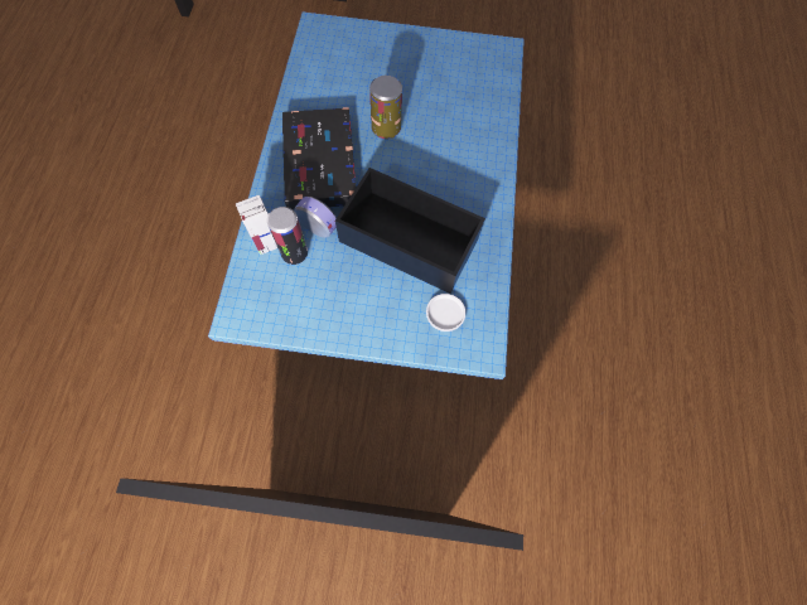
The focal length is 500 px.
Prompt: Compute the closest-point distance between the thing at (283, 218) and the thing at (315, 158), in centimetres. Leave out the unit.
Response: 7.4

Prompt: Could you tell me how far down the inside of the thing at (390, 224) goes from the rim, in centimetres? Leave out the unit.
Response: 7.5

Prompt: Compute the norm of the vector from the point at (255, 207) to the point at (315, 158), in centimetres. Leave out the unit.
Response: 21.9

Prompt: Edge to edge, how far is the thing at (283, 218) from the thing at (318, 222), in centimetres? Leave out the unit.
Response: 2.9

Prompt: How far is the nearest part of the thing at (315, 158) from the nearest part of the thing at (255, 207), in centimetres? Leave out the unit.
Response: 5.3

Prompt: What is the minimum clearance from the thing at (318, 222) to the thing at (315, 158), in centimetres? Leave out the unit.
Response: 1.0

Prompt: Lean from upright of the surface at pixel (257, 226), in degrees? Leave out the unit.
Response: 0

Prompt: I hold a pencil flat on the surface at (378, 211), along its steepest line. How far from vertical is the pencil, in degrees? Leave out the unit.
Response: 90

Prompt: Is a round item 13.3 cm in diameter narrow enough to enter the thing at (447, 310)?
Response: Nope

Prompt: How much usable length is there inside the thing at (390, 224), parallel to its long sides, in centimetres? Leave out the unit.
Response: 23.5

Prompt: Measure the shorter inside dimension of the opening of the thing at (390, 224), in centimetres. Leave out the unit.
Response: 12.3

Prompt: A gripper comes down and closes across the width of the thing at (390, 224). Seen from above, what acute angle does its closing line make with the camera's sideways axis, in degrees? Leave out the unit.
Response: 68

